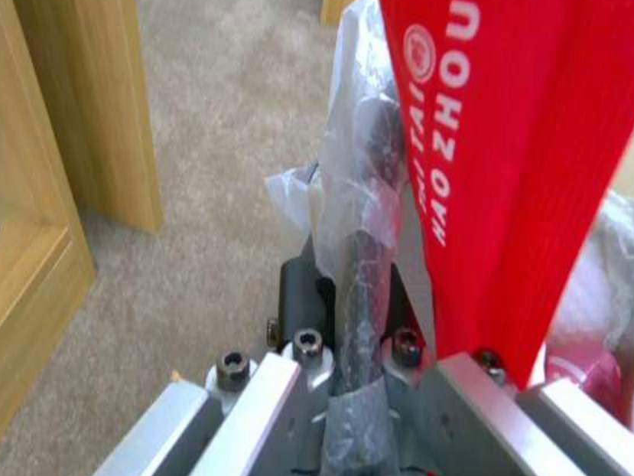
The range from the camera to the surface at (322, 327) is 106 mm.
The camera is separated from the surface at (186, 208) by 571 mm.
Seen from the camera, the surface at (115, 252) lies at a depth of 509 mm.
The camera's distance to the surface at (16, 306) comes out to 351 mm.
